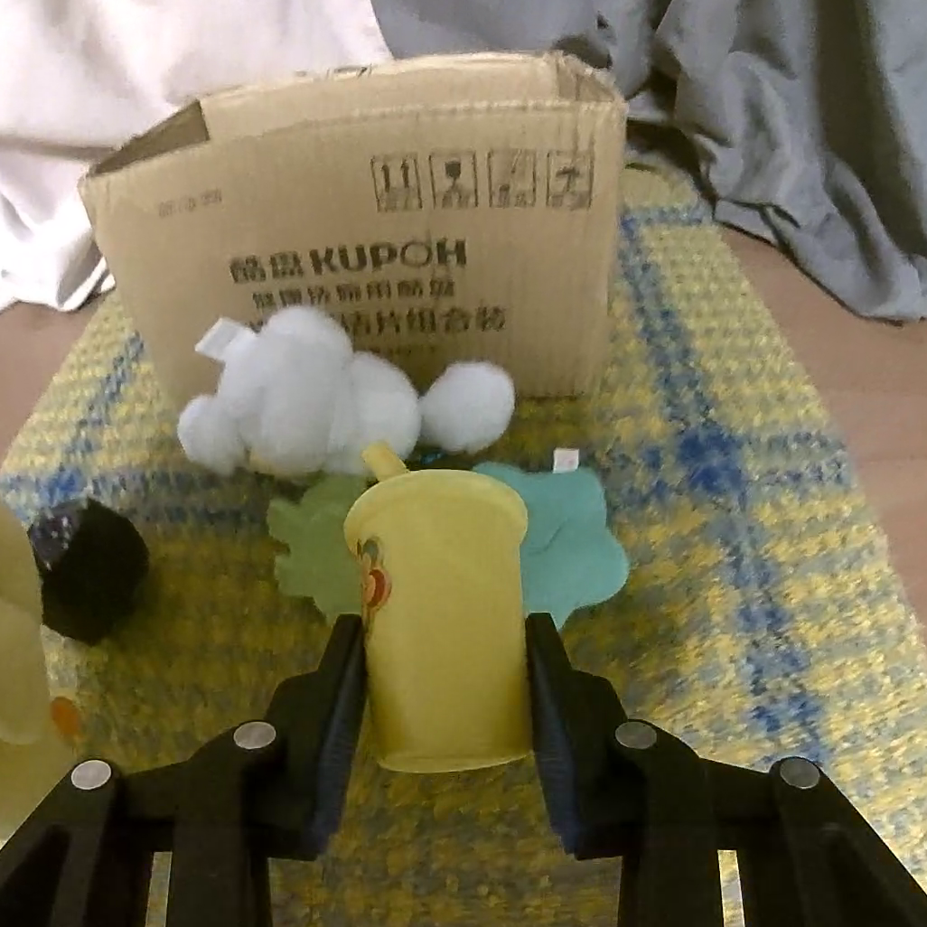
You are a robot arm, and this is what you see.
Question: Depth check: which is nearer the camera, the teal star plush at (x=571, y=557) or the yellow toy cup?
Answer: the yellow toy cup

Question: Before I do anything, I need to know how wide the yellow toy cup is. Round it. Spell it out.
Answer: three centimetres

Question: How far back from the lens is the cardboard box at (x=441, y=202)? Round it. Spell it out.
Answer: nineteen centimetres

